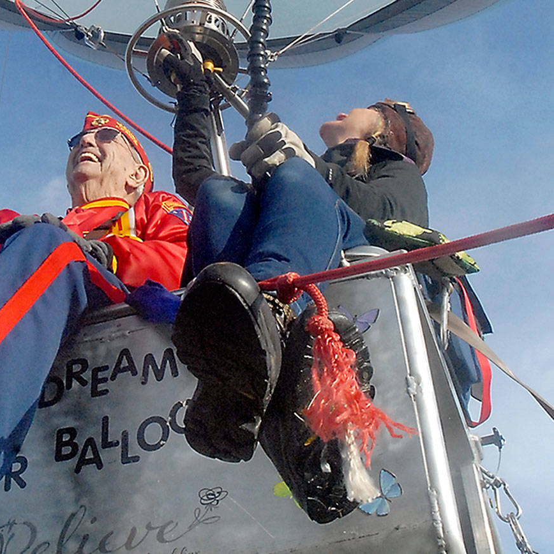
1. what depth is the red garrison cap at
2.71 m
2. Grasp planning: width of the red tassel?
0.07 m
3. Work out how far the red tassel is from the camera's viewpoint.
1.55 m
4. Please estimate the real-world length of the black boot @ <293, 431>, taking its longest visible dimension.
0.26 m
